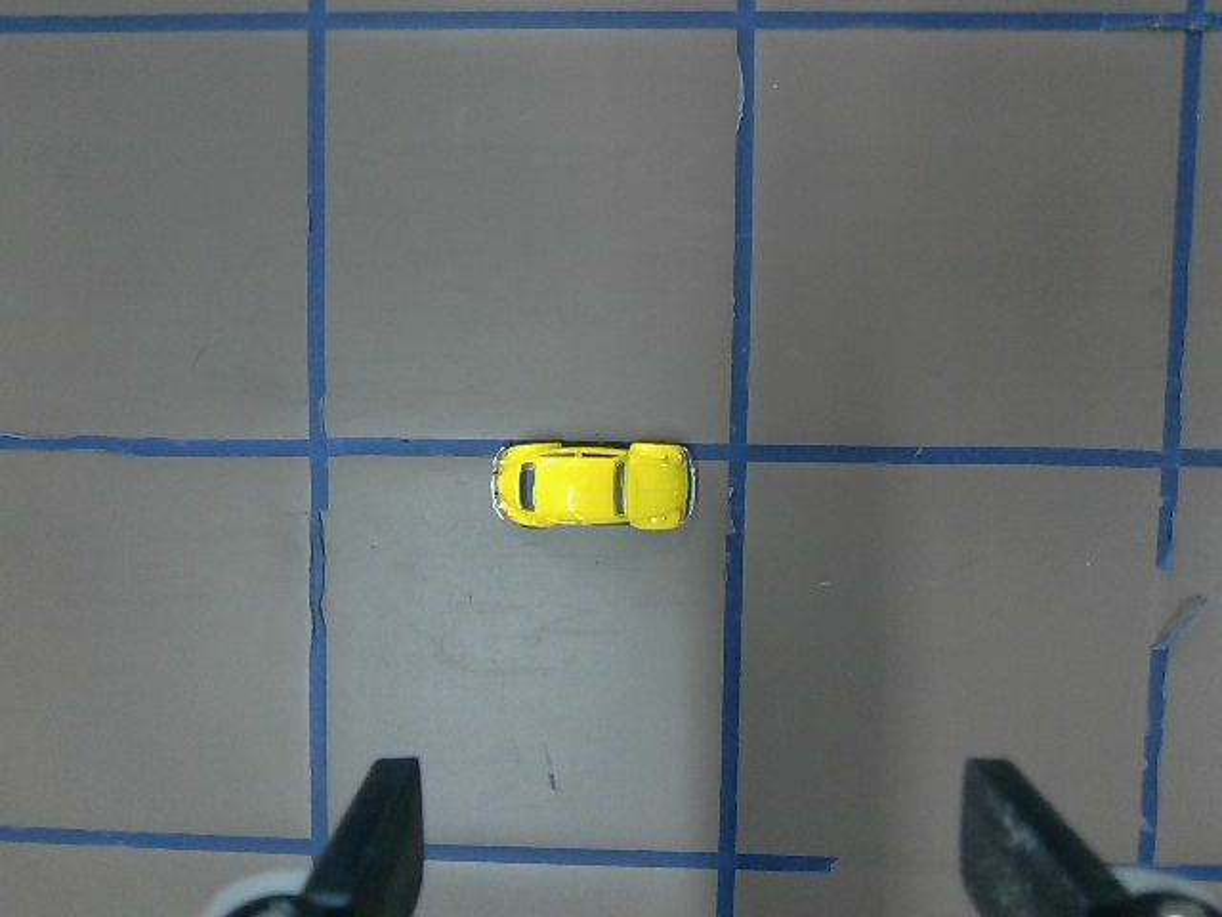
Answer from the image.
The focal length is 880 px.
The object referred to as the yellow beetle car seen at (638,486) is roughly 0.11 m long.
The yellow beetle car seen at (638,486) measures 0.04 m across.
